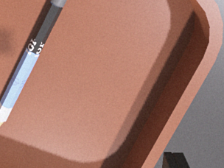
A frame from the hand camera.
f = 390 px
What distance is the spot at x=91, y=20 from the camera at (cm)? 21.6 centimeters
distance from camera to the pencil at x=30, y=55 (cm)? 21.3 centimeters
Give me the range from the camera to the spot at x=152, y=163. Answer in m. 0.221 meters
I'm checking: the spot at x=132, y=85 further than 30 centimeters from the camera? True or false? false
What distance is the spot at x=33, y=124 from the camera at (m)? 0.238 meters
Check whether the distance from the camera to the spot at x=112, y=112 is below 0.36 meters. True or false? true
